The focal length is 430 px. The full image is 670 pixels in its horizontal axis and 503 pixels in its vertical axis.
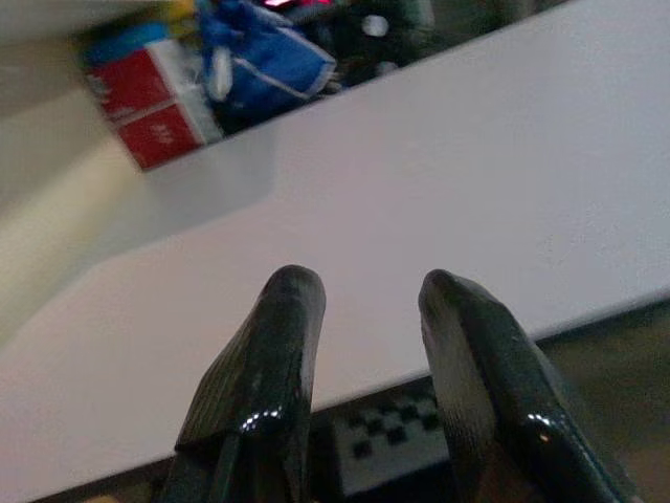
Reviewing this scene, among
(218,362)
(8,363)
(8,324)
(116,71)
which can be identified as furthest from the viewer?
(116,71)

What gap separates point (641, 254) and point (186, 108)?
0.824 m

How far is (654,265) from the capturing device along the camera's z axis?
234 millimetres

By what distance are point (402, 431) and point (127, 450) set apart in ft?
1.865

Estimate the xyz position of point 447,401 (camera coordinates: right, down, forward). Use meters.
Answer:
(0.021, 0.030, 0.084)

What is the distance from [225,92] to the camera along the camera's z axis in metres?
0.853

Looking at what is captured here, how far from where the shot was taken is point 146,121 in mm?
849

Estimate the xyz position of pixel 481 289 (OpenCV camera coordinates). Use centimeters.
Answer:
(2.8, 0.7, 8.3)

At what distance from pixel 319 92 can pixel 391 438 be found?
706 millimetres

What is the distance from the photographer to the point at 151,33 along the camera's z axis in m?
0.832

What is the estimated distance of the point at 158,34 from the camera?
0.844 metres

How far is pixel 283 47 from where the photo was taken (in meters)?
0.890

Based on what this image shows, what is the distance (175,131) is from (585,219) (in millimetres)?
796

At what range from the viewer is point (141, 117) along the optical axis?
0.847 meters

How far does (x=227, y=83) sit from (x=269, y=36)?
14.3 centimetres

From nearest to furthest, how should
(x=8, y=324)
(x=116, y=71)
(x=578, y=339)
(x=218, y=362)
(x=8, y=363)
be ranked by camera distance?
1. (x=218, y=362)
2. (x=578, y=339)
3. (x=8, y=363)
4. (x=8, y=324)
5. (x=116, y=71)

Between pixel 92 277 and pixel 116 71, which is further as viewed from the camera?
pixel 116 71

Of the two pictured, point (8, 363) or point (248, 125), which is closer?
point (8, 363)

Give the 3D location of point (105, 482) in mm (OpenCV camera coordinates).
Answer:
(-134, 132, 241)

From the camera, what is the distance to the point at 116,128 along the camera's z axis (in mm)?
851

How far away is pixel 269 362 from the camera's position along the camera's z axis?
2.53 inches

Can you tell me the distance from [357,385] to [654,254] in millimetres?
185

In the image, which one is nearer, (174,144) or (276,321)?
(276,321)
